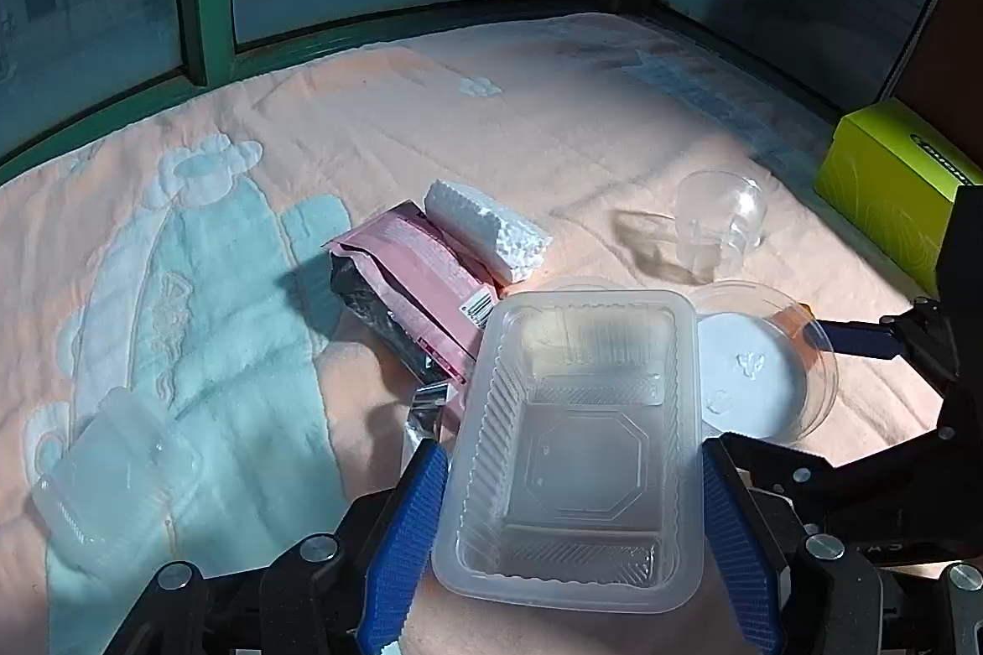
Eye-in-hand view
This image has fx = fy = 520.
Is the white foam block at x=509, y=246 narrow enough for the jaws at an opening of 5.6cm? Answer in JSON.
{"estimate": true}
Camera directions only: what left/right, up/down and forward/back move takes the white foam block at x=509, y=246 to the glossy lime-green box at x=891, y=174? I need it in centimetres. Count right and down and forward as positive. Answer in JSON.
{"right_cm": 31.0, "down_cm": -9.1, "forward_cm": 12.7}
